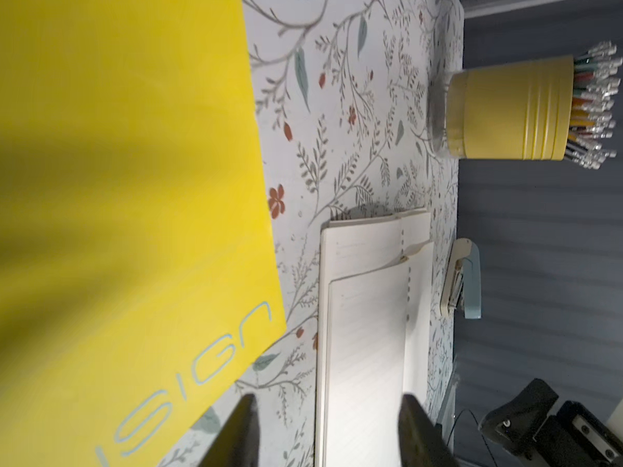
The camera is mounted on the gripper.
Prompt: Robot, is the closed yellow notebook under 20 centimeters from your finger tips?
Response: Yes.

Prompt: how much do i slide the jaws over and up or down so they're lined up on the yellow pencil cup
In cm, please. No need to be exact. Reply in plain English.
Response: 21 centimeters to the right and 0 centimeters up, then it's aligned.

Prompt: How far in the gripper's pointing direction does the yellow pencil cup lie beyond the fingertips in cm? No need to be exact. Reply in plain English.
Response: About 35 centimeters.

